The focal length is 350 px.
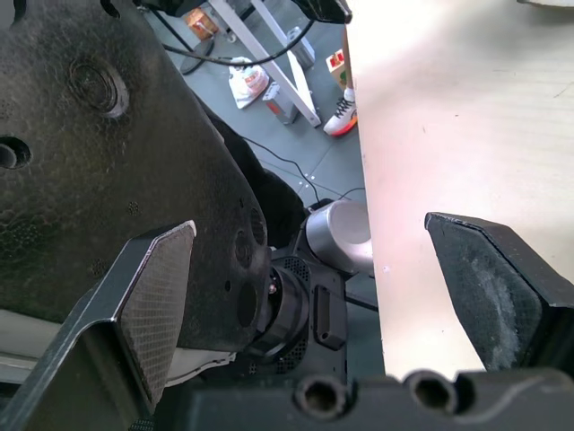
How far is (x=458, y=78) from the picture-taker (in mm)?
277

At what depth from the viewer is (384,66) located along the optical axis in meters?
0.34

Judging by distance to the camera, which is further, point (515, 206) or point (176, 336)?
point (515, 206)

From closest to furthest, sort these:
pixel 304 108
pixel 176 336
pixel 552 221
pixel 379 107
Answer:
pixel 176 336 → pixel 552 221 → pixel 379 107 → pixel 304 108

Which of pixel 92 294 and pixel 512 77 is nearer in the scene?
pixel 92 294

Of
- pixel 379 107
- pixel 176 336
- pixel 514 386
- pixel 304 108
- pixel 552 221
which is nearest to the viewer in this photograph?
pixel 514 386

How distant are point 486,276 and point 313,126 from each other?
4.440ft

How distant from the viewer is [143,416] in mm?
71

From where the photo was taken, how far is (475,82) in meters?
0.27

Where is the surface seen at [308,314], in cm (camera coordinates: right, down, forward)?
(2.4, 9.7, 34.3)

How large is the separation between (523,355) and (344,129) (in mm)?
1219

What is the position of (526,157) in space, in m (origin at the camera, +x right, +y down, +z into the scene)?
(0.152, -0.037, 0.214)

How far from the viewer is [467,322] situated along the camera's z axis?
8.2 cm

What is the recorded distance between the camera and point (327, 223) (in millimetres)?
412

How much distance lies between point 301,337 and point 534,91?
27.4 centimetres

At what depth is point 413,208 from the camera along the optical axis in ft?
0.81

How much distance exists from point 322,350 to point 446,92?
25.8cm

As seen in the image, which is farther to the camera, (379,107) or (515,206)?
(379,107)

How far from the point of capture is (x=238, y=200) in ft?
0.80

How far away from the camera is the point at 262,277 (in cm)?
27.6

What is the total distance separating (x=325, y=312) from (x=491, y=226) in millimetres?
289

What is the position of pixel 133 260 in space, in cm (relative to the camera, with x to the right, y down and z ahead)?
(-3.2, 0.9, 7.4)
